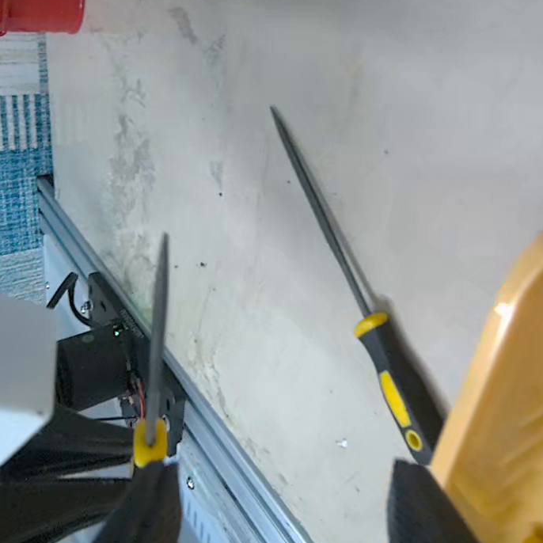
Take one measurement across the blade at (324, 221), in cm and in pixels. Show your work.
True span: about 11.6 cm
Edges: (271, 106), (368, 316)
Apparent span = sqrt((368 - 271)^2 + (316 - 106)^2) = 231 px
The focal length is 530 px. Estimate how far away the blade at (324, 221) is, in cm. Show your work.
Distance = focal length * true span / apparent span = 530 * 11.6 / 231 = 26.6 cm
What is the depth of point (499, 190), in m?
0.194
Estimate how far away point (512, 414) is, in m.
0.150
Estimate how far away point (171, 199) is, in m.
0.412
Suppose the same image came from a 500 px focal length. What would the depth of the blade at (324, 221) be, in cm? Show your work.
Distance = focal length * true span / apparent span = 500 * 11.6 / 231 = 25.1 cm
